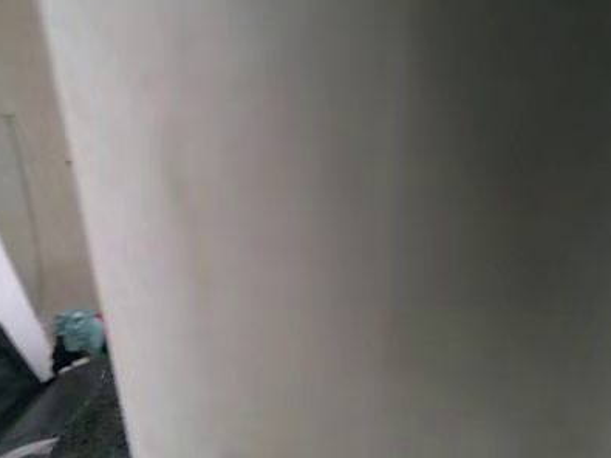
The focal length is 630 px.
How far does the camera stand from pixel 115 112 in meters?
0.056

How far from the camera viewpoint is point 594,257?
5.4 centimetres

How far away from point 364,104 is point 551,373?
2.8cm

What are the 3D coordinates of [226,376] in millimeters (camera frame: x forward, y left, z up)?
(57, 7, -14)

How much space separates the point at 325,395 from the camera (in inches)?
2.18

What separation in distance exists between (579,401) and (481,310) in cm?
1.3

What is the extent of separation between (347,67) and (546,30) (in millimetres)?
15

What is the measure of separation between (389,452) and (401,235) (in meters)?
0.020

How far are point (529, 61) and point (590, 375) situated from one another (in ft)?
0.089

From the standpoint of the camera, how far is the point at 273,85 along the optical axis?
0.051 meters

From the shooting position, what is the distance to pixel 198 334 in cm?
5.7

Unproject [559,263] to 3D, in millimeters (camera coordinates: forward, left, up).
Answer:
(54, -21, -3)

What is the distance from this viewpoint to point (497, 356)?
5.5 cm

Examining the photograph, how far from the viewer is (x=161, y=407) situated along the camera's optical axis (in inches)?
2.39

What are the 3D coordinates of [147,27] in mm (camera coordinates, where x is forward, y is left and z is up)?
(54, 13, 17)

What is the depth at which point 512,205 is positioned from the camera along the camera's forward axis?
0.052m

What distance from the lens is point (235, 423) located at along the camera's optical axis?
2.26 inches

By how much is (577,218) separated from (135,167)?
0.125 ft
